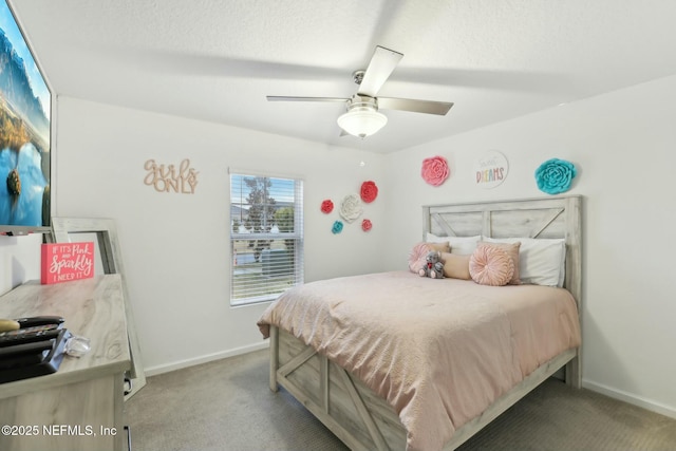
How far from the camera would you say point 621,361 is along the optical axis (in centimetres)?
237

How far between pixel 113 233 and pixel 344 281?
1.95 m

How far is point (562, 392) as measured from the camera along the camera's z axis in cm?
248

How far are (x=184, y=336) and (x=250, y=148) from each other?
197cm

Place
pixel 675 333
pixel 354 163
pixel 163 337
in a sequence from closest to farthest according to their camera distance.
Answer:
pixel 675 333 → pixel 163 337 → pixel 354 163

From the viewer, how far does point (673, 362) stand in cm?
215

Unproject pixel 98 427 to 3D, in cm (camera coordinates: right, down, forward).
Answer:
(-52, 44, 67)

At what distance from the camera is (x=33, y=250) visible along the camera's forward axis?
70.9 inches

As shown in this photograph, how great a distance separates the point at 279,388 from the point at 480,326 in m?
1.71

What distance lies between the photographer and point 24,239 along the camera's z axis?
1.68 m

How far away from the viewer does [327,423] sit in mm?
1894

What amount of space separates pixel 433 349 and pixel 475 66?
5.76ft

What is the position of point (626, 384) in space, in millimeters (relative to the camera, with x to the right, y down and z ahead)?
(2192, 1210, 2344)

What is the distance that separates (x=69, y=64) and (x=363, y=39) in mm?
1887

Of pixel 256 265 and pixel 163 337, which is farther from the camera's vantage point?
pixel 256 265

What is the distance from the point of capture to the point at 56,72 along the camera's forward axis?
206cm

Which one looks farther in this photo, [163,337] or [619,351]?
[163,337]

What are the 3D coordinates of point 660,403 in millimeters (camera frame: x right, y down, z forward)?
(2301, 1273, 2203)

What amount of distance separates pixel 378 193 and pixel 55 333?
12.6 feet

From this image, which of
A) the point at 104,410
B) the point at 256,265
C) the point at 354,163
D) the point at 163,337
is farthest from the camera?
the point at 354,163

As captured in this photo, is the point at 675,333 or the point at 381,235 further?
the point at 381,235

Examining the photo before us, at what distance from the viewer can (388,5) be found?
143 centimetres

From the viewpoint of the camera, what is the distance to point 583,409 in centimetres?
225
